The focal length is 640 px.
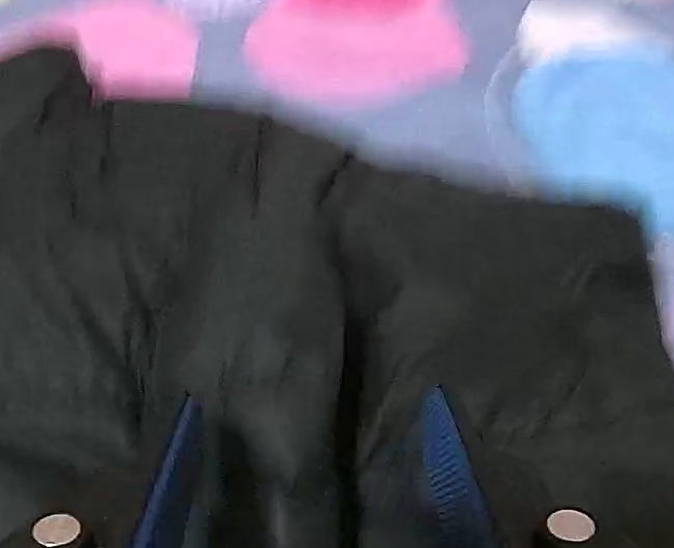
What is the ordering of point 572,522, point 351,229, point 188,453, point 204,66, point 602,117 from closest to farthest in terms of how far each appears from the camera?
point 572,522, point 188,453, point 351,229, point 602,117, point 204,66

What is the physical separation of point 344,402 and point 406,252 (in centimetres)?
5.4

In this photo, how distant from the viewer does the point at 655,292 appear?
172mm

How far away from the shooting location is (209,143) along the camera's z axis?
0.736ft

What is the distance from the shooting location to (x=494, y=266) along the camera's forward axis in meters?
0.184

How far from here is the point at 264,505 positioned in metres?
0.137

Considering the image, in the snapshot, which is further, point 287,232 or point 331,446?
point 287,232

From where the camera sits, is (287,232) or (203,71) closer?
(287,232)

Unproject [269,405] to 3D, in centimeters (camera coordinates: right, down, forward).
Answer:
(-1.6, 3.1, 14.6)

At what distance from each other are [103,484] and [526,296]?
0.127 m

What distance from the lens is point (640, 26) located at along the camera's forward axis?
1.062ft

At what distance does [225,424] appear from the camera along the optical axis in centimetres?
14.6

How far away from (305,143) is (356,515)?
0.134 metres

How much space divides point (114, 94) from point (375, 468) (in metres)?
0.190

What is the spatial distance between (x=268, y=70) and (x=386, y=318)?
0.169 meters

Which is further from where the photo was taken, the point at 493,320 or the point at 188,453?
the point at 493,320

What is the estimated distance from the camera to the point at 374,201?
20.5cm

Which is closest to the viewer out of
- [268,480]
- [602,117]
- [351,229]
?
[268,480]

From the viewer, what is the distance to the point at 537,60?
29.8 centimetres

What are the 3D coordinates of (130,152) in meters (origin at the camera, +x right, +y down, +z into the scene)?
(-0.076, -0.045, 0.223)

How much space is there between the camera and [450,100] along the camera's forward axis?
27.6 cm

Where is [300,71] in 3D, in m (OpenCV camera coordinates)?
(-0.017, -0.097, 0.294)

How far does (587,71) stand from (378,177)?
0.154 meters
